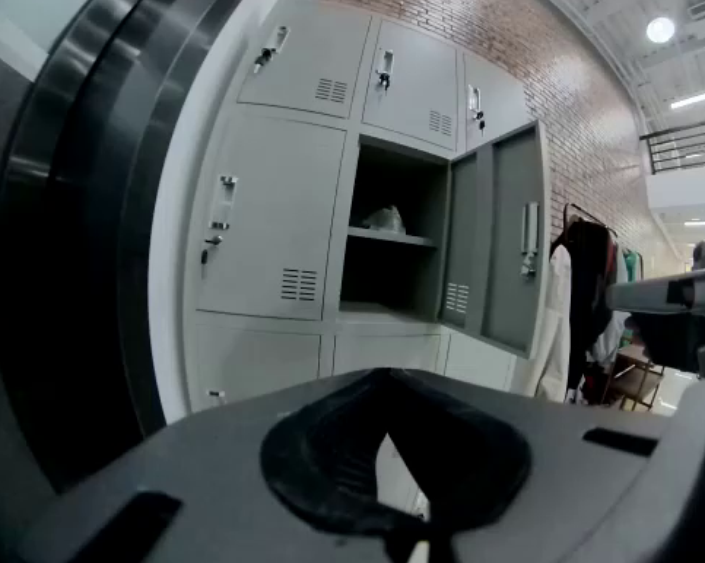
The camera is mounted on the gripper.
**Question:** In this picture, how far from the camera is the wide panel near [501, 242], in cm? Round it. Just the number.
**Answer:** 36

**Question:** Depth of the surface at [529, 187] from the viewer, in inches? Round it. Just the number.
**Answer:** 12

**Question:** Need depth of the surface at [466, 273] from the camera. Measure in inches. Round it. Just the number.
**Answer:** 18

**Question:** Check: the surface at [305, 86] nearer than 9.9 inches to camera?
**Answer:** no

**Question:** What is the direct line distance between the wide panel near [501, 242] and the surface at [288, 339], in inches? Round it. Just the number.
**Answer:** 19

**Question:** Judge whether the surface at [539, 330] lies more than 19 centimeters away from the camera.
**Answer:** yes

